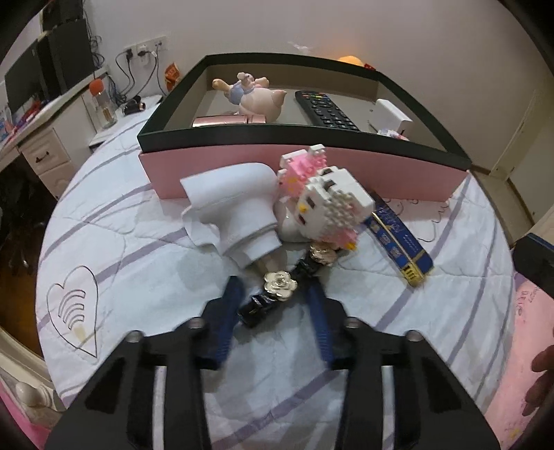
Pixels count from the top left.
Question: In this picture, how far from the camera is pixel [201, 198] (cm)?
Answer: 9cm

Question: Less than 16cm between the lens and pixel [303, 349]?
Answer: yes

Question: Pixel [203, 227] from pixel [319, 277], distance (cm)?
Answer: 8cm

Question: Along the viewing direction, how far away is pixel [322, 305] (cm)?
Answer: 9cm

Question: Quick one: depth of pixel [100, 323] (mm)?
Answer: 93mm

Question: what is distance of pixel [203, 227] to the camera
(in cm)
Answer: 14cm

